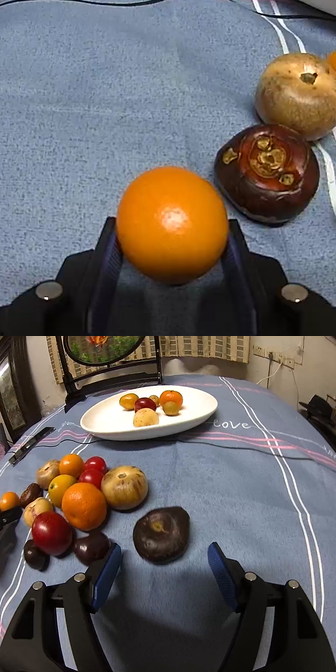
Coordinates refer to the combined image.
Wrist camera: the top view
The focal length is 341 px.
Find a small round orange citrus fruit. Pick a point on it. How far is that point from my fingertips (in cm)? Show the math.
Where the fingertips would meet: at (169, 230), depth: about 13.1 cm
Small round orange citrus fruit: at (172, 224), depth: about 9.6 cm
Forward = object depth - fingertip depth = 9.6 - 13.1 = -3.5 cm
Right of the fingertips: about 0.1 cm
Down from the fingertips: about -1.1 cm
Distance = sqrt(forward^2 + right^2 + down^2) = sqrt((-3.5)^2 + 0.1^2 + (-1.1)^2) = 3.7 cm
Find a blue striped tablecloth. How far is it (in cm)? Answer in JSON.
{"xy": [5, 150], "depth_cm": 14.5}
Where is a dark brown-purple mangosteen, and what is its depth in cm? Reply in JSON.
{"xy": [268, 172], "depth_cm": 12.3}
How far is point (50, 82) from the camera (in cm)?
17.1
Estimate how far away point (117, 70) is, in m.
0.177
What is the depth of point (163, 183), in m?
0.103
